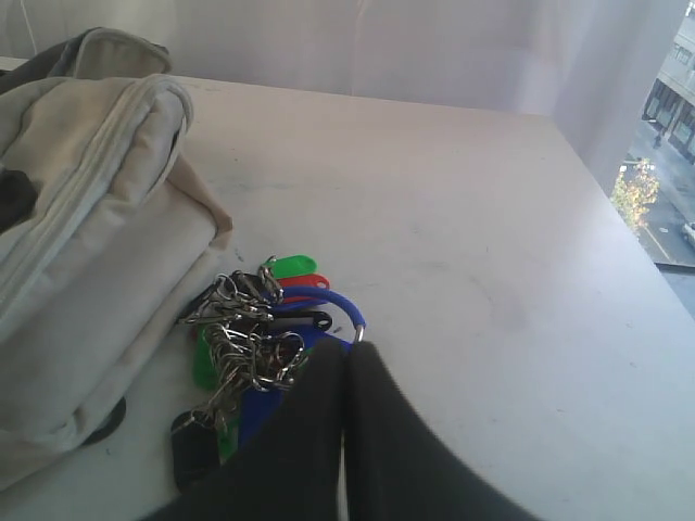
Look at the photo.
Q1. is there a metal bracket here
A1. No

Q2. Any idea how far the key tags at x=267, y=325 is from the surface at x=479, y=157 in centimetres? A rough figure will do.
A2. 35

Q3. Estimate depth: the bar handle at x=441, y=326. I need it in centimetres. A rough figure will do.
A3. Can't see any bar handle

